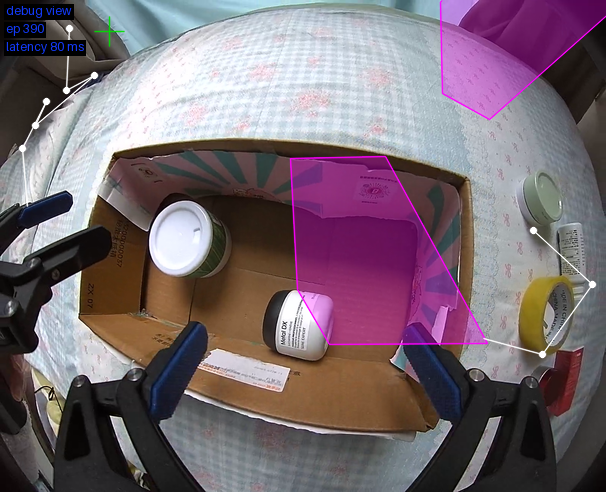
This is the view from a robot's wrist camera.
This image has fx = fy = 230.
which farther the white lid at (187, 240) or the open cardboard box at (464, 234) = the white lid
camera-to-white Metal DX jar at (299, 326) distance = 6.4 inches
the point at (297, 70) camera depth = 9.8 inches
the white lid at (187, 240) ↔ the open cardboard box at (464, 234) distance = 8.2 inches
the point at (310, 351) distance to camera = 6.4 inches
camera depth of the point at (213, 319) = 8.8 inches
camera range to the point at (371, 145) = 8.8 inches
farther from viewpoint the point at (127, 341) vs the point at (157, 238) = the point at (157, 238)
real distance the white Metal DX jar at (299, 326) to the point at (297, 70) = 12.9 inches
